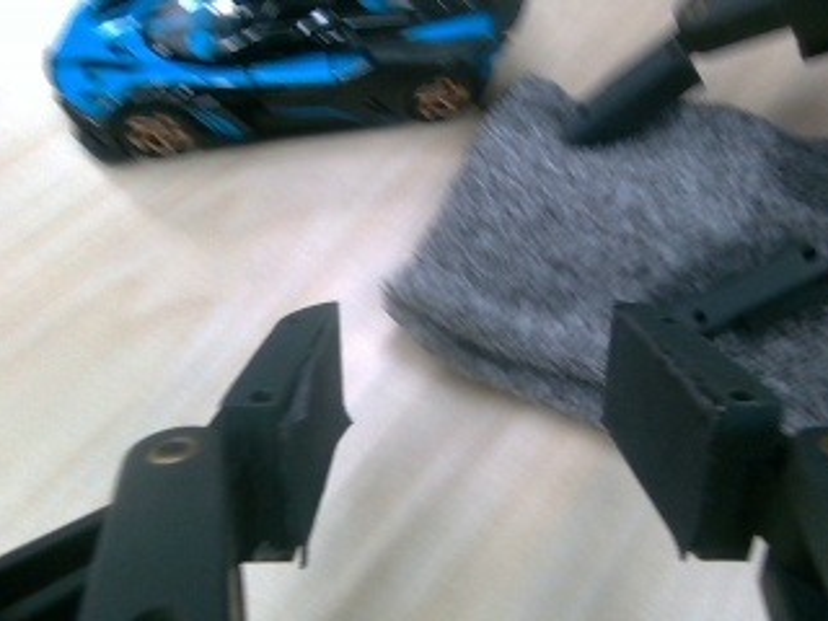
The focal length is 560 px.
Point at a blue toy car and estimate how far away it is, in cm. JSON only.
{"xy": [182, 73], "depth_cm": 16.5}
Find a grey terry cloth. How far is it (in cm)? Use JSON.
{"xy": [575, 228], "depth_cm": 14.7}
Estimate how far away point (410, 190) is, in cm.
18.1
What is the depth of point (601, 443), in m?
0.152
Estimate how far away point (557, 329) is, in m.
0.138
